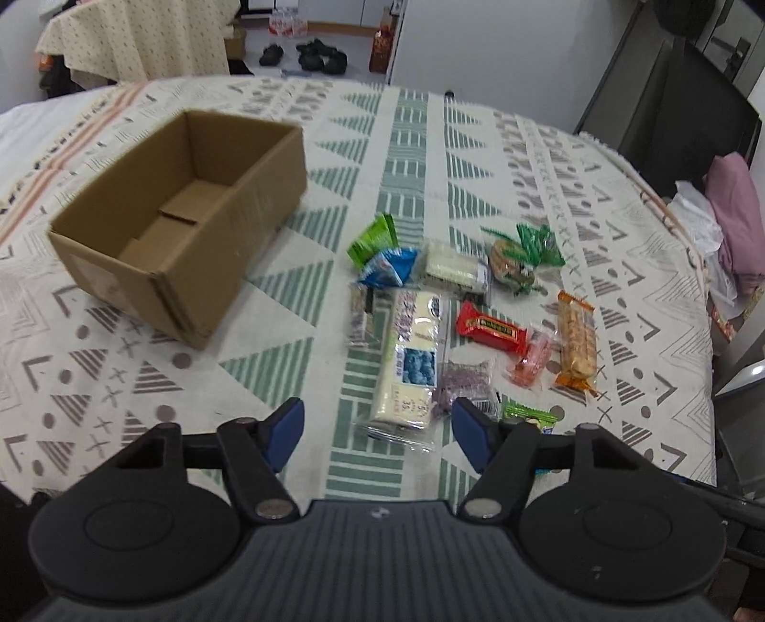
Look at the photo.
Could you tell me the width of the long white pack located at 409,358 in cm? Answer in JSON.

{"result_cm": 4.3}

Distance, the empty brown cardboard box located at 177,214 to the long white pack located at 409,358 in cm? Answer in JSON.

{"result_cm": 27.9}

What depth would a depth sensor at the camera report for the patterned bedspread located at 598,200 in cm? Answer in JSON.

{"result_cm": 46.4}

